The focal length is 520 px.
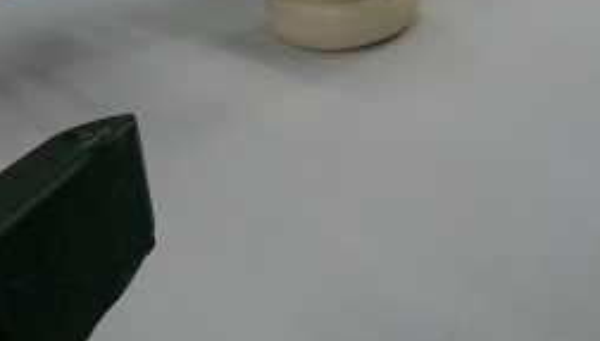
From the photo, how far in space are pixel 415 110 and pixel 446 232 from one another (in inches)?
3.38

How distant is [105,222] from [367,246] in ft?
0.40

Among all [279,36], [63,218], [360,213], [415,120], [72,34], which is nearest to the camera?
[63,218]

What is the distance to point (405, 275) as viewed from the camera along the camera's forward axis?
177mm

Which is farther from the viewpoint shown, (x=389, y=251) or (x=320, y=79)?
(x=320, y=79)

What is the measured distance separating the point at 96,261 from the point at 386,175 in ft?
0.51

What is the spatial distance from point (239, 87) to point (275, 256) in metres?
0.14

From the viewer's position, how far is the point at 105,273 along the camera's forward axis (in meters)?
0.08

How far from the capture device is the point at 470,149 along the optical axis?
0.22m

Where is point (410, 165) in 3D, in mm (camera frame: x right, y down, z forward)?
(49, -2, 222)

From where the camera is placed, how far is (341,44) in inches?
12.30

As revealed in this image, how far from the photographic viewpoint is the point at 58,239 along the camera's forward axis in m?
0.07

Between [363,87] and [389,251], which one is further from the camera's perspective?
[363,87]

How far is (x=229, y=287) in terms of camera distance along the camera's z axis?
189 millimetres

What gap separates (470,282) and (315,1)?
0.20m

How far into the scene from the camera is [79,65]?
371 millimetres

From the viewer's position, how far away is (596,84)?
243 millimetres

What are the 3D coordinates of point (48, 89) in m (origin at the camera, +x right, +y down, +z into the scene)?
(-0.157, -0.052, 0.349)

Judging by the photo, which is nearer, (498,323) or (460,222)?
(498,323)

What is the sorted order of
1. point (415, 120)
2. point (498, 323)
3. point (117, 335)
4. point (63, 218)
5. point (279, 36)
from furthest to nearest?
point (279, 36) → point (415, 120) → point (117, 335) → point (498, 323) → point (63, 218)

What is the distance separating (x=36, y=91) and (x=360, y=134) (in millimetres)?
220

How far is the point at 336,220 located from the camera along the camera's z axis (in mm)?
205

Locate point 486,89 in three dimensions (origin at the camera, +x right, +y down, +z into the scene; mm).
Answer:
(98, -42, 258)
